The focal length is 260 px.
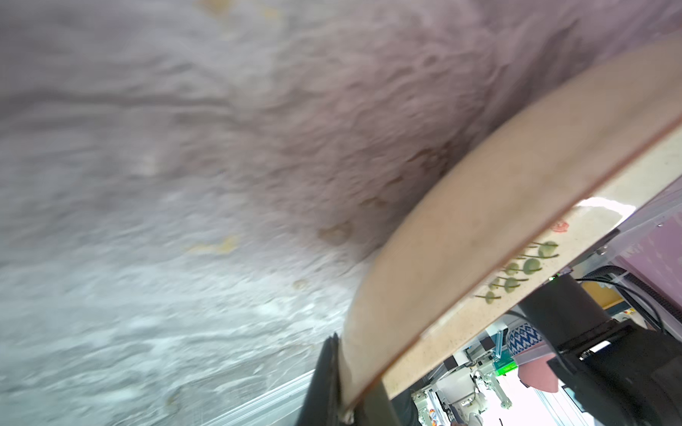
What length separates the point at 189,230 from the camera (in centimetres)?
7.4

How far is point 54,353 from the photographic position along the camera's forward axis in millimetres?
93

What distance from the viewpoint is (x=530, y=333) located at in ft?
1.974

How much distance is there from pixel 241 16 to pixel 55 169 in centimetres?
4.6

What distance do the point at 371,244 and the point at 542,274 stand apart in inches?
6.02

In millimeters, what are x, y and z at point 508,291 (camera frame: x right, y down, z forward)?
(122, 53, 185)

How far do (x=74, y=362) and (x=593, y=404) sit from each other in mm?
349

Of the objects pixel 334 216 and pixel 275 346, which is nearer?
pixel 334 216

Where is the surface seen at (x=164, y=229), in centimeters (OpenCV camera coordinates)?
(-4.7, 0.4, 7.1)

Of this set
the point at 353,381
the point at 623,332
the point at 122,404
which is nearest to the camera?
the point at 353,381

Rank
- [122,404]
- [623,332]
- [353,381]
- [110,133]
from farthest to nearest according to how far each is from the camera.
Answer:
[623,332] > [122,404] > [353,381] > [110,133]

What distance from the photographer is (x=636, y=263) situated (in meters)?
0.472

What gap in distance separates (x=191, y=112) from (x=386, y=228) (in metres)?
0.081

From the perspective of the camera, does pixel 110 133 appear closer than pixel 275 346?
Yes

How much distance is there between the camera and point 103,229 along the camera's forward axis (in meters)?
0.064

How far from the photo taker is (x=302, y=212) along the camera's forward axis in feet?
0.279

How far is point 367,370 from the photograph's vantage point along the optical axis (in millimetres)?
68

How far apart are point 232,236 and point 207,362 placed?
0.102 meters

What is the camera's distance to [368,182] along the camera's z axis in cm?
8.6

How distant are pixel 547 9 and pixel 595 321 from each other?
11.88 inches

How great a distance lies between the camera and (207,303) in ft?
0.340

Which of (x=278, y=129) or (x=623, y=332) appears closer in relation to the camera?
(x=278, y=129)

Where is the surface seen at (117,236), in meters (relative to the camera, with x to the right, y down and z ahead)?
(-0.057, 0.006, 0.067)
